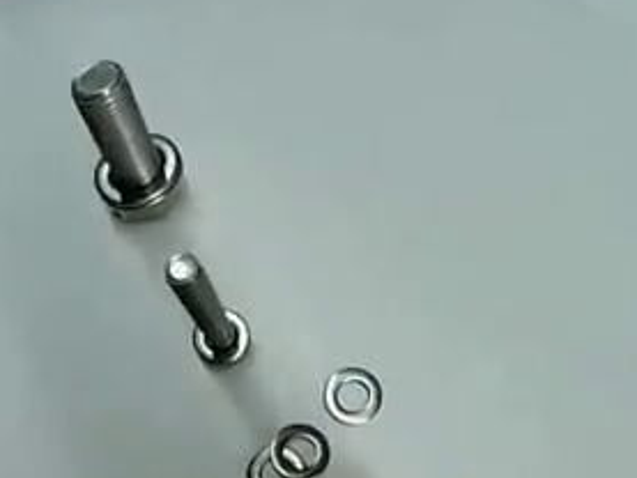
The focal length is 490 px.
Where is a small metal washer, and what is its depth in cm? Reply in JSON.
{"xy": [343, 378], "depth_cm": 16.3}
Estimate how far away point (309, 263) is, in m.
0.18
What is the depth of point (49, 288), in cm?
18.5
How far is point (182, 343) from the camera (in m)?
0.17
